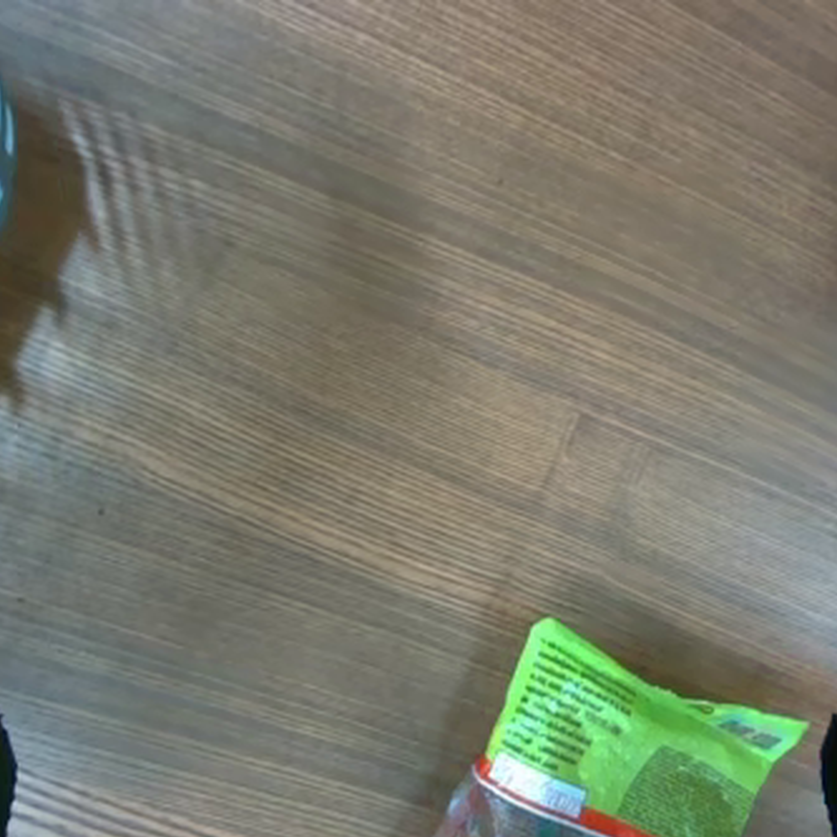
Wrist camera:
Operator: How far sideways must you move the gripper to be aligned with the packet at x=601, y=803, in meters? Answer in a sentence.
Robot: Taken left-right from the claw, the packet at x=601, y=803 is located 0.075 m to the right.
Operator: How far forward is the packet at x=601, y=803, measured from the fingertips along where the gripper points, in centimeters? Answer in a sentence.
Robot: Moving straight along its axis, the tool tip reaches the level of the packet at x=601, y=803 after 16.8 cm.
